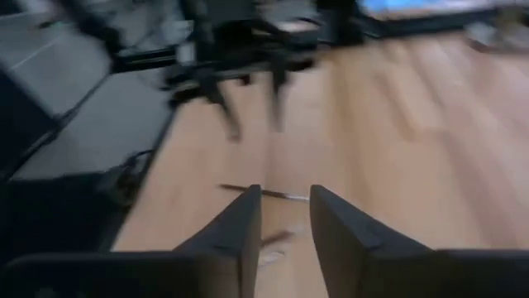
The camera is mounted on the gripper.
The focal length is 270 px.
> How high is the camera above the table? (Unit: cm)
30.5 cm
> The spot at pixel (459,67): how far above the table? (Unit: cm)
0.0 cm
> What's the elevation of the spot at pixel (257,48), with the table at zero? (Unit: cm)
18.1 cm
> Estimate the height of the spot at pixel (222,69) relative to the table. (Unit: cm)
17.0 cm
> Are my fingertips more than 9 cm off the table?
Yep
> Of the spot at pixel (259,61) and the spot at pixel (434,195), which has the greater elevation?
The spot at pixel (259,61)
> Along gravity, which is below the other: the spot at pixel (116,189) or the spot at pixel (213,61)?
The spot at pixel (116,189)
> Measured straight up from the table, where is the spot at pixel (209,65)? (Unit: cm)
17.7 cm
